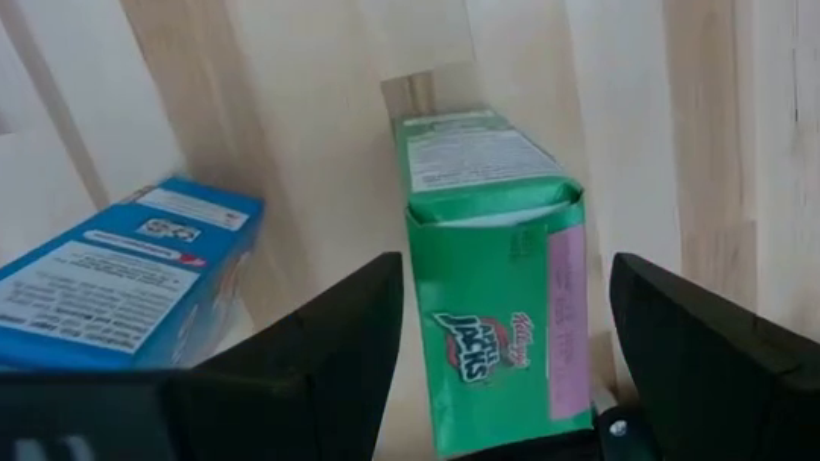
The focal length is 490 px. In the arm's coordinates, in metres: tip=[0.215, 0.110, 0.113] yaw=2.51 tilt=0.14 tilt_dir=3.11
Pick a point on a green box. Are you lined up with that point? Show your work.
Green box: at (494, 213)
Where the gripper would land: (510, 275)
Gap right in the image: about -0.005 m
Gap up in the image: about 0.016 m
Image right, in the arm's axes = (cos(yaw), sin(yaw)) = (cos(2.51), sin(2.51)) = (-0.807, 0.590)
Image up, in the arm's axes = (-sin(yaw), cos(yaw)) = (-0.590, -0.807)
Move = gap right * image right + gap up * image up = -0.005 * (-0.807, 0.590) + 0.016 * (-0.590, -0.807) = (-0.005, -0.016) m
Target = tip + move = (0.215, 0.110) + (-0.005, -0.016) = (0.210, 0.094) m
Distance to move = sqrt((-0.005)^2 + (-0.016)^2) = 0.017 m
Lined up (within 0.02 m)? 0.017 < 0.02, so yes
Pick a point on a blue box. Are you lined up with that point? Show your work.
Blue box: at (113, 301)
Where the gripper would land: (510, 275)
Gap right in the image: about -0.100 m
Gap up in the image: about -0.015 m
Image right, in the arm's axes = (cos(yaw), sin(yaw)) = (cos(2.51), sin(2.51)) = (-0.807, 0.590)
Image up, in the arm's axes = (-sin(yaw), cos(yaw)) = (-0.590, -0.807)
Move = gap right * image right + gap up * image up = -0.100 * (-0.807, 0.590) + (-0.015) * (-0.590, -0.807) = (0.090, -0.047) m
Target = tip + move = (0.215, 0.110) + (0.090, -0.047) = (0.305, 0.063) m
Distance to move = sqrt(0.090^2 + (-0.047)^2) = 0.102 m
Lined up (within 0.02 m)? 0.102 >= 0.02, so no
